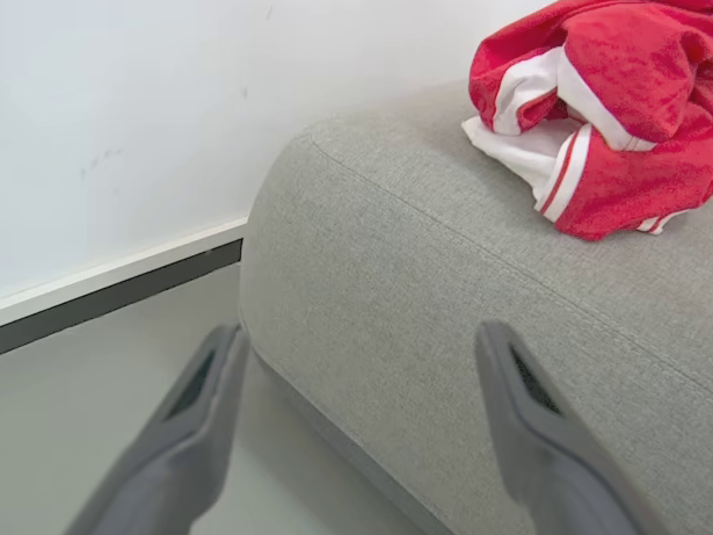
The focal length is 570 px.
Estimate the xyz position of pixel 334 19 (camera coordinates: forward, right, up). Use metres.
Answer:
(0.758, -0.029, 0.328)

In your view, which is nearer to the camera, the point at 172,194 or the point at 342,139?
the point at 342,139

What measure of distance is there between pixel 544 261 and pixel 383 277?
0.376 feet

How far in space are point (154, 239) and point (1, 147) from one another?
22.8 centimetres

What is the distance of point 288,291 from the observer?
1.631 ft

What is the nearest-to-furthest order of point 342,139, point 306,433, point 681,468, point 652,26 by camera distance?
point 681,468 < point 652,26 < point 342,139 < point 306,433

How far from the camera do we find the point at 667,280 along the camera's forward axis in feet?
1.18

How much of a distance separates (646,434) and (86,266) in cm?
61.3

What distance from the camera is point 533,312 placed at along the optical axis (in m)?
0.36

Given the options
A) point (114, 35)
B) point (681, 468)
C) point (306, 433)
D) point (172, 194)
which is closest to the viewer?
point (681, 468)

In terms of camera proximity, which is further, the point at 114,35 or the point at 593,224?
the point at 114,35

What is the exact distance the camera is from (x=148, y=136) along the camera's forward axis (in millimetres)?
647

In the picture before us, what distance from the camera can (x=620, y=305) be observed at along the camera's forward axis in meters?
0.35

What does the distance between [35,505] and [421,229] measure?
0.44 metres

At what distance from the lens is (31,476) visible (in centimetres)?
52.7

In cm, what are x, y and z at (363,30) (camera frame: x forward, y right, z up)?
(80.7, 1.0, 33.3)

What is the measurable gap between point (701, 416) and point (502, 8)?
89.9 centimetres

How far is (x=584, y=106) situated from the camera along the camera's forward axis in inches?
14.56

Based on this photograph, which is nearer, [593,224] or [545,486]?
[545,486]

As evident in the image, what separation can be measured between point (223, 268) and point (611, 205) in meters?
0.60

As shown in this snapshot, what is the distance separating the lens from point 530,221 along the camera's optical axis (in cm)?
39.6

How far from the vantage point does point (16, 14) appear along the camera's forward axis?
0.49m

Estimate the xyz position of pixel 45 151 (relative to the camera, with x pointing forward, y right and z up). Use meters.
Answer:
(0.568, -0.315, 0.118)
